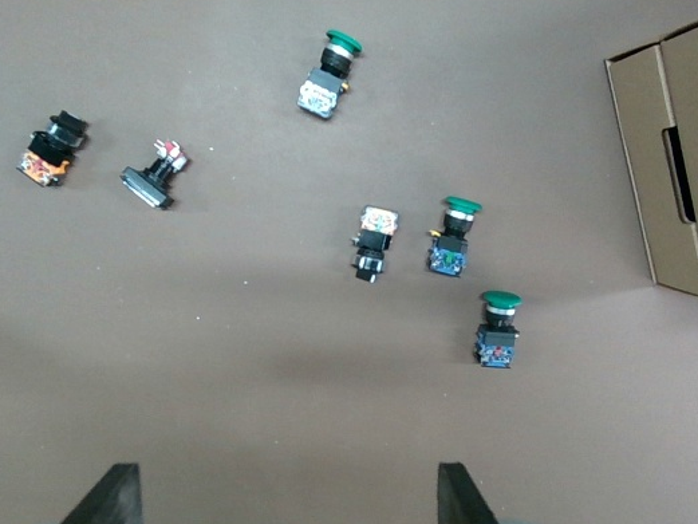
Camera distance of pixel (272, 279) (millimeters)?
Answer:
558 millimeters
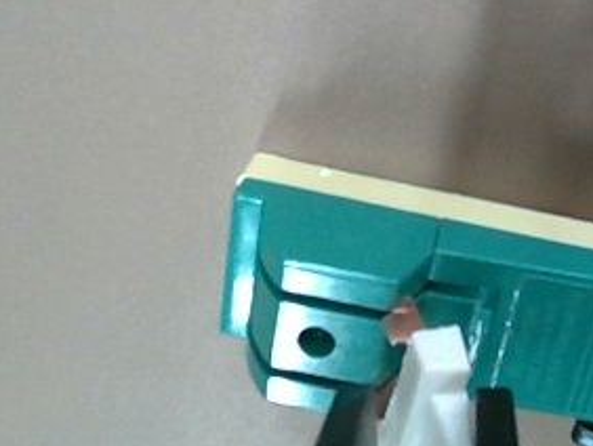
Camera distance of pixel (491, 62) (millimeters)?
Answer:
199 millimeters
